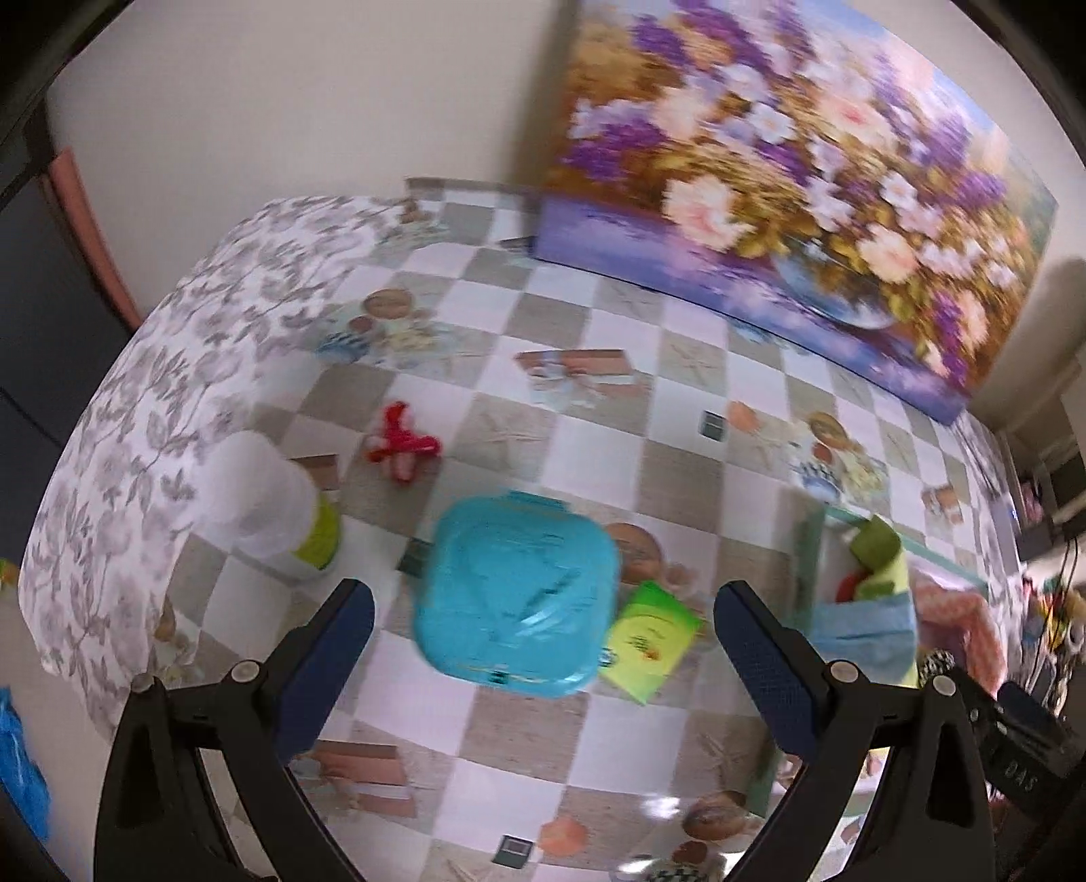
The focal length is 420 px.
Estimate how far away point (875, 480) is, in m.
0.308
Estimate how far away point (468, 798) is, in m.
0.185
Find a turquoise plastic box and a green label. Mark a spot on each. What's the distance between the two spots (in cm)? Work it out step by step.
Turquoise plastic box: pixel (516, 597), depth ≈ 16.2 cm
Green label: pixel (322, 536), depth ≈ 21.0 cm
Offset across the image ≈ 11.5 cm
Depth offset = 21.0 - 16.2 = 4.8 cm
Distance = sqrt(offset across the image^2 + depth offset^2) = sqrt(11.5^2 + 4.8^2) = 12.5 cm
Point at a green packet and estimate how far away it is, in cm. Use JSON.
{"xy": [649, 638], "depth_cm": 21.8}
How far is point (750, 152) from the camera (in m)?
0.257
